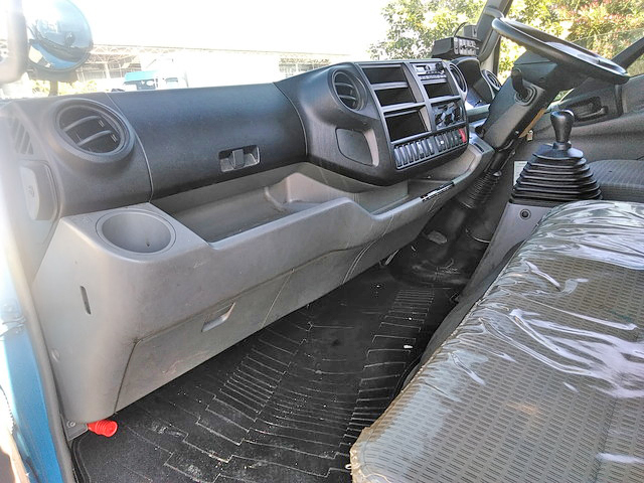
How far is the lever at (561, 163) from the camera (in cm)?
108.6
